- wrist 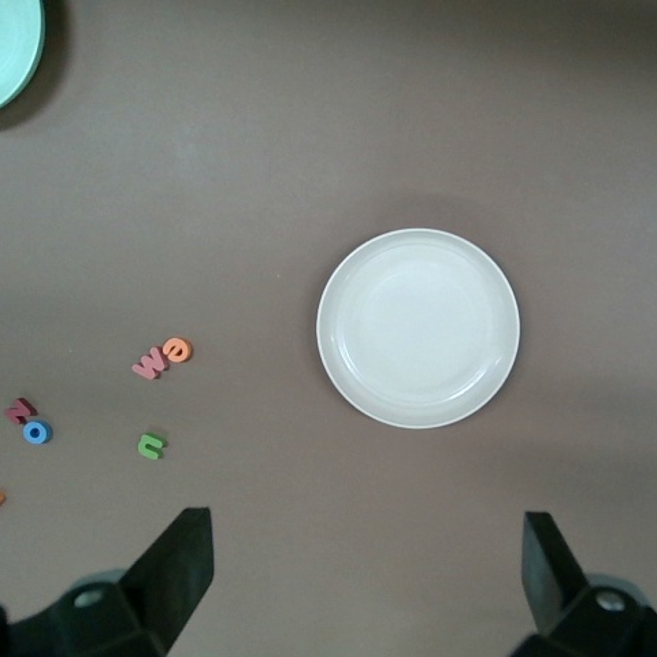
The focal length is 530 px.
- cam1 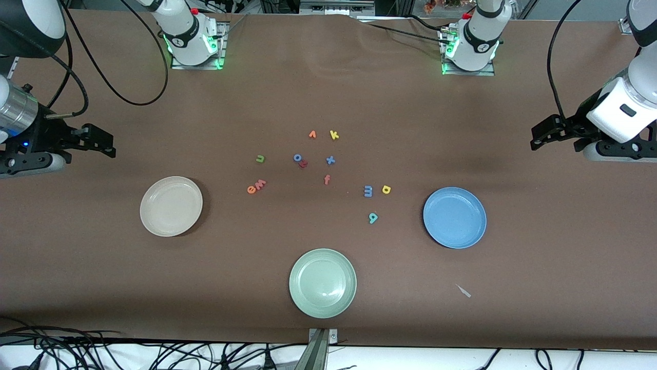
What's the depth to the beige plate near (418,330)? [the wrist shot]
roughly 53.9 cm
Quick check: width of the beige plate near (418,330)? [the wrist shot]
roughly 19.9 cm
